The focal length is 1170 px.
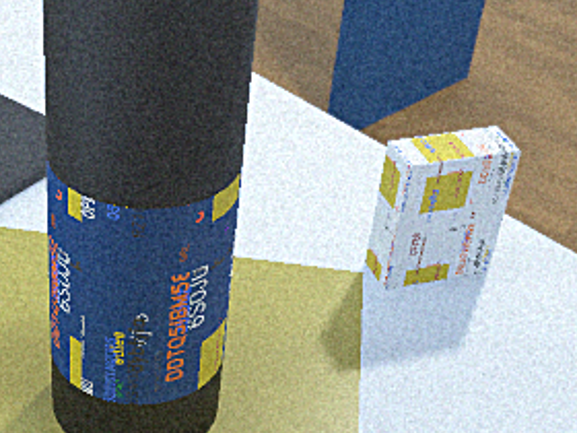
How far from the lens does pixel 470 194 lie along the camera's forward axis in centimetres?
69.1

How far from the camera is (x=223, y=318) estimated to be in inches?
22.16

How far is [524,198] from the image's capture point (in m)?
2.495

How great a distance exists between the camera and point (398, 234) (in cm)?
68.7

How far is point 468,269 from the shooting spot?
72.8cm

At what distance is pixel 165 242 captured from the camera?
1.641 feet
